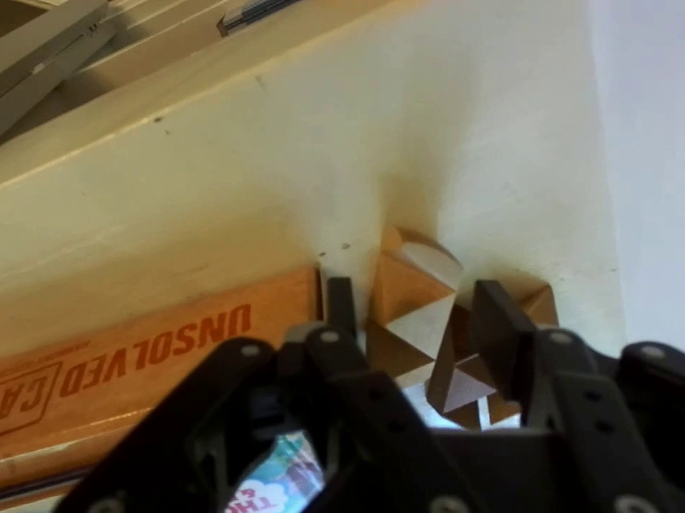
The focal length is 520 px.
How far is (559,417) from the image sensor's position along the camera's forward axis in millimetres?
94

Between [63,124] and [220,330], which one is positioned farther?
[63,124]

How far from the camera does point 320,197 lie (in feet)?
0.60

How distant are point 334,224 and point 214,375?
9.3 cm

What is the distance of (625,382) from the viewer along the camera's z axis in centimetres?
12.0

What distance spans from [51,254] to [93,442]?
0.07m

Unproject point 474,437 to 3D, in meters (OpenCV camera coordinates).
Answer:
(0.024, 0.033, 0.096)

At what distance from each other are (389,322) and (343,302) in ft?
0.17

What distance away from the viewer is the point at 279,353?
0.412ft

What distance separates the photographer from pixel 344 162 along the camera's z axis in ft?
0.58

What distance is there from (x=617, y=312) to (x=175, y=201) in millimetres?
186

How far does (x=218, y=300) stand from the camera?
0.20 metres

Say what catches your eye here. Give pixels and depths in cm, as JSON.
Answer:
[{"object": "light brown block", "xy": [414, 303], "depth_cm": 19.0}, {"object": "flat box", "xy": [119, 370], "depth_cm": 18.2}]

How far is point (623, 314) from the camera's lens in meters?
0.23

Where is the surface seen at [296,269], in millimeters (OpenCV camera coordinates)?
(-18, 5, 200)

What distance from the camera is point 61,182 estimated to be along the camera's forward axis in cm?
17.2

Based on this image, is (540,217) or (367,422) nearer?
(367,422)
